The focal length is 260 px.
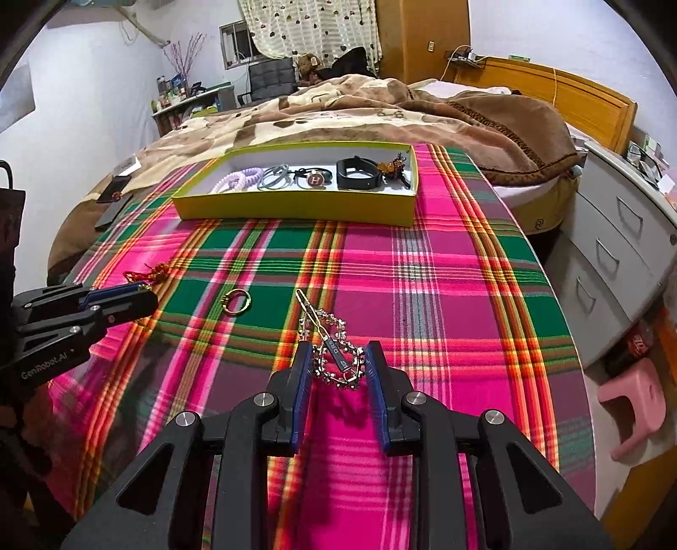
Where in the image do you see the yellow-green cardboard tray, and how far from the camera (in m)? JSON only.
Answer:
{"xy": [296, 213], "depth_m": 0.244}

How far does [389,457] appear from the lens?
4.17 inches

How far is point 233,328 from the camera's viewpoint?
0.168 meters

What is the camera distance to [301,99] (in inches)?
42.27

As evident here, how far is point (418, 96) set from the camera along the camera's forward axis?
3.490 feet

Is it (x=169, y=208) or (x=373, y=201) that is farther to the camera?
(x=169, y=208)

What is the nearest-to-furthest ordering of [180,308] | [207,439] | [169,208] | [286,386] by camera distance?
[207,439] → [286,386] → [180,308] → [169,208]

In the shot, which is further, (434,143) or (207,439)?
(434,143)

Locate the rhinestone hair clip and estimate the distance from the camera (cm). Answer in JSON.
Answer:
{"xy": [334, 356], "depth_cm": 12.6}

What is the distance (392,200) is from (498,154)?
55.5 centimetres

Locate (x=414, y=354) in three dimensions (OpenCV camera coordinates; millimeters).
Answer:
(46, 42, 145)

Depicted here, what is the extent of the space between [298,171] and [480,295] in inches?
10.57

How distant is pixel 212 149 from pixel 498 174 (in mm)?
823

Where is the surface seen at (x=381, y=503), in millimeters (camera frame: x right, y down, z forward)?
(21, 104, 89)

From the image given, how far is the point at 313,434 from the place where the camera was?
118 mm

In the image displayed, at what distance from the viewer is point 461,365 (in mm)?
136

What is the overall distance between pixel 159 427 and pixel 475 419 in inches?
6.65

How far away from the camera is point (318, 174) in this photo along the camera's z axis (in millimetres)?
277

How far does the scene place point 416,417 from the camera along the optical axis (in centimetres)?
6.7
